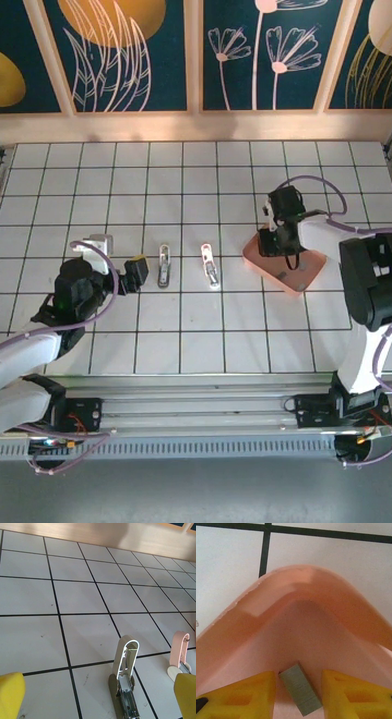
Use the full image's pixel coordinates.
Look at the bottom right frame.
The tray near (302, 584) lies roughly 2.0 in from the fingertips.
The staples near (300, 694) lies roughly 0.4 in from the fingertips.
